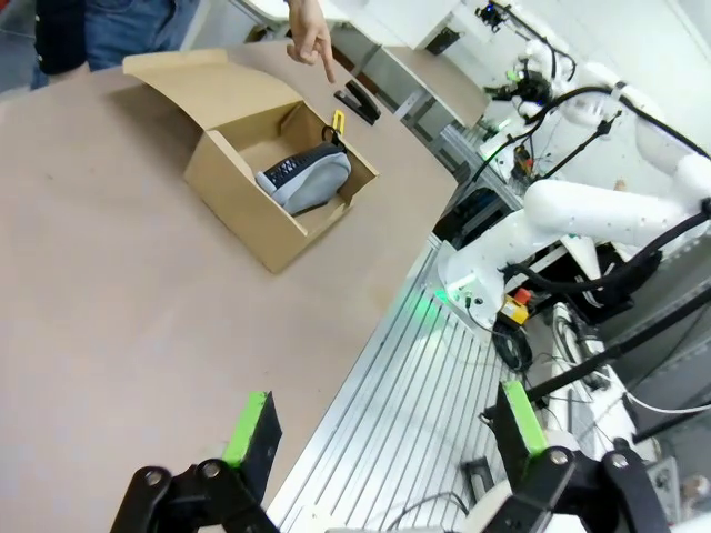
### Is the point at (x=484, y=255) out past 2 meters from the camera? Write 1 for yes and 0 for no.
0

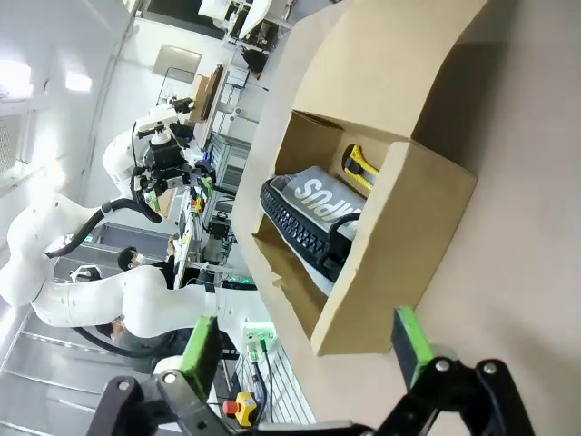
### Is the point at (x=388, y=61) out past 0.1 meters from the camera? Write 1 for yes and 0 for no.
1

